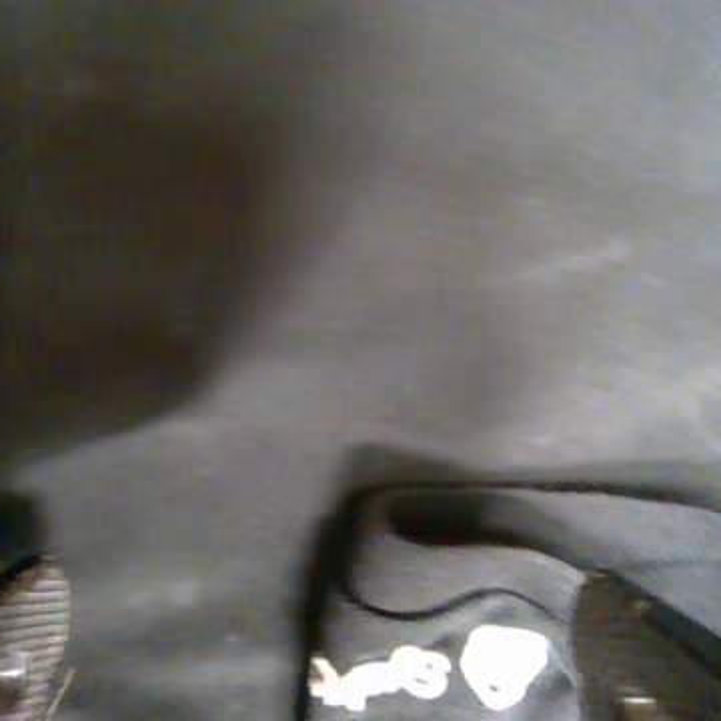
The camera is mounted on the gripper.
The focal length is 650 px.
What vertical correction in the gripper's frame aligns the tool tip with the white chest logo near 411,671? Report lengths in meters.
Down 0.041 m
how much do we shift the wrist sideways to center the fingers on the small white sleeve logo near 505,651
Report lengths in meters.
Right 0.039 m
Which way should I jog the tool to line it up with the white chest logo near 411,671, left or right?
Right
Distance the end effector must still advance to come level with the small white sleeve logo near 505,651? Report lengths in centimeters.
2.4 cm
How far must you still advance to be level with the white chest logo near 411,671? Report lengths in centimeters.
1.9 cm
